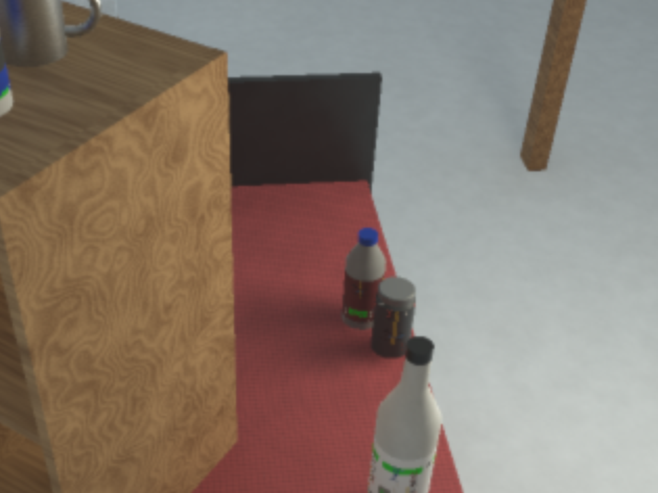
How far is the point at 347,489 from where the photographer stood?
1220 mm

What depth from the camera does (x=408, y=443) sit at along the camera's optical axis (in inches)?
41.62

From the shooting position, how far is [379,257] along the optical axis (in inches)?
55.46

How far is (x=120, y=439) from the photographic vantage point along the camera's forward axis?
39.11 inches

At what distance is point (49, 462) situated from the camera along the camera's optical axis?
2.967 feet

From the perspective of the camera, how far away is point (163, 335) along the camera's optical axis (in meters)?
1.001

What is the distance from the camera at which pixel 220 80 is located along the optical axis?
0.930 meters

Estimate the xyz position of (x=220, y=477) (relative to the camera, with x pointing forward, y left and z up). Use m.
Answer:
(1.226, 0.146, -0.311)

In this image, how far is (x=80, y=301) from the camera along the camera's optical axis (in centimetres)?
84.6

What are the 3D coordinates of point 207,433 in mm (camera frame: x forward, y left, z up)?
(1185, 157, -243)
